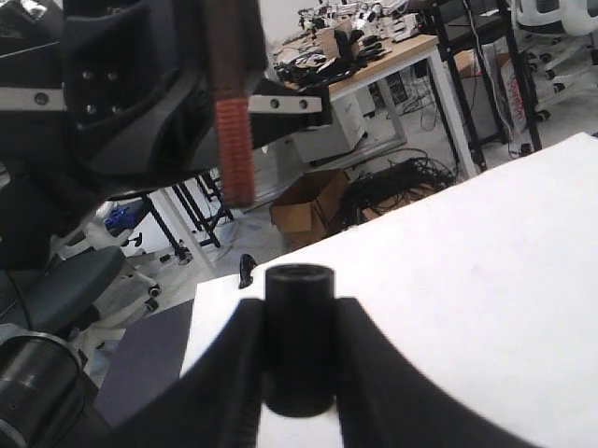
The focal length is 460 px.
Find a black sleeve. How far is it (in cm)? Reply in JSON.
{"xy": [299, 341], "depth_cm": 10.5}
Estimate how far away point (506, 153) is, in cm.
218.9
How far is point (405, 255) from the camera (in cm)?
56.6
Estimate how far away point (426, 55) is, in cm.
164.5
